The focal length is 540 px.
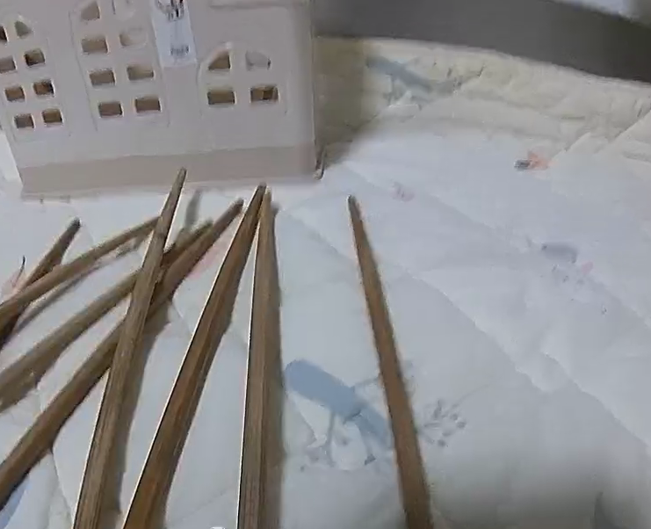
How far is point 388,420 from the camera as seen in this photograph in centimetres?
16.1

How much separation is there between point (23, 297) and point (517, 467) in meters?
0.206

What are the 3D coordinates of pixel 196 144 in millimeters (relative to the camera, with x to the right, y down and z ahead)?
(-67, -68, 287)

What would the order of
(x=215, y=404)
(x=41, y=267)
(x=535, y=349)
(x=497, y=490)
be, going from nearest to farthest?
1. (x=497, y=490)
2. (x=215, y=404)
3. (x=535, y=349)
4. (x=41, y=267)

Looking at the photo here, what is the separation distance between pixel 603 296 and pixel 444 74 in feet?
0.643

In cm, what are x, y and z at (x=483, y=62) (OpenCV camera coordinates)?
(11.1, -14.4, 34.8)

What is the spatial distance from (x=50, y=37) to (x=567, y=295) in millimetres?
284

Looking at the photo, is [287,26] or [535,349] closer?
[535,349]

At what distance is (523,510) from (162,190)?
0.248 metres

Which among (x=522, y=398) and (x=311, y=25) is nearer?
(x=522, y=398)

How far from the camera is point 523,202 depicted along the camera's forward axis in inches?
11.54

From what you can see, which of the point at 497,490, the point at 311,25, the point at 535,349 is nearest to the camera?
the point at 497,490

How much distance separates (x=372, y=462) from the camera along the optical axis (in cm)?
14.8

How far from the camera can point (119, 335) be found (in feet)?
0.619

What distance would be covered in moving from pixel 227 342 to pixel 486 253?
0.127 meters

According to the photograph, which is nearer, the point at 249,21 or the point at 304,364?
the point at 304,364

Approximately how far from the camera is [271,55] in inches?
10.31

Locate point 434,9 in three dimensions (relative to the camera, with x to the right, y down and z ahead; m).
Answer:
(0.078, -0.179, 0.339)

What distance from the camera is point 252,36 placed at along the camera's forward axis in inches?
10.03

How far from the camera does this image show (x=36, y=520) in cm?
12.6

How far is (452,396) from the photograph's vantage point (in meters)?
0.170

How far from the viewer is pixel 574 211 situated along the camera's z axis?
29.0 cm
